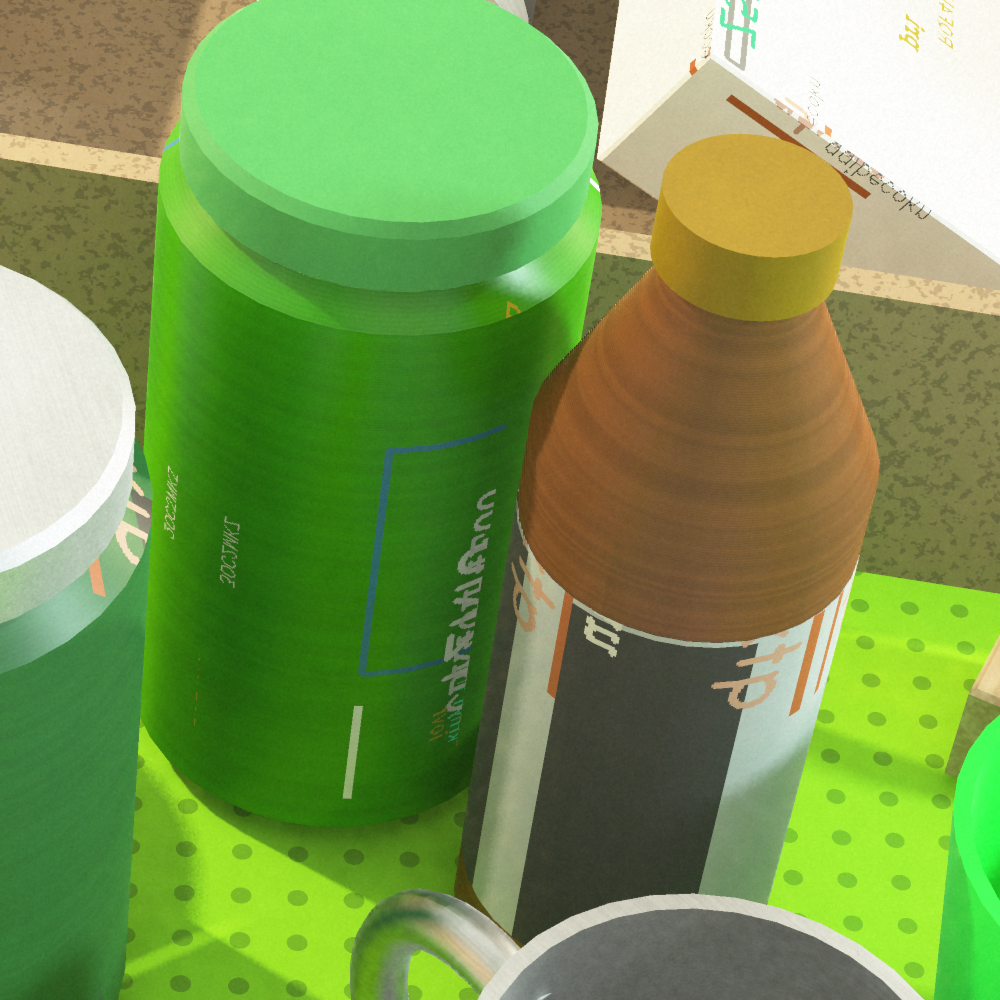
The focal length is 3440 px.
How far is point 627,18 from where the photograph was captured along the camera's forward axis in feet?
2.518

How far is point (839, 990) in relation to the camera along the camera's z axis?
0.546 m

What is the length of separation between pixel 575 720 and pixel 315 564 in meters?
0.056

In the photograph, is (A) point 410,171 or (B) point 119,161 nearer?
(A) point 410,171

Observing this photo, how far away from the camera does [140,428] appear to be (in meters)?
0.720

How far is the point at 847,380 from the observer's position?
556 millimetres

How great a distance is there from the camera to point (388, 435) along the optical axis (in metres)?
0.581

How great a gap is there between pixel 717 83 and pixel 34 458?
24.2 cm

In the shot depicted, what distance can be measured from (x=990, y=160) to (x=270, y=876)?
0.241m

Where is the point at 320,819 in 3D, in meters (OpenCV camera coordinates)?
(-0.034, 0.060, 0.650)

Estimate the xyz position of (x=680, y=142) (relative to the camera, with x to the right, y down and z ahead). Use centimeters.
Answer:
(3.8, -7.6, 73.0)

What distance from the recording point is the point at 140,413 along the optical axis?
2.354 feet

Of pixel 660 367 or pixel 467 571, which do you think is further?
pixel 467 571

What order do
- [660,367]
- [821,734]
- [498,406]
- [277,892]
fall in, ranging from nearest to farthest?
[660,367], [498,406], [277,892], [821,734]

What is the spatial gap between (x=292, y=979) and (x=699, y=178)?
0.183 metres

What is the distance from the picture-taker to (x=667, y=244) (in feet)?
1.744

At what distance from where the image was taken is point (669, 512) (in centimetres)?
54.7
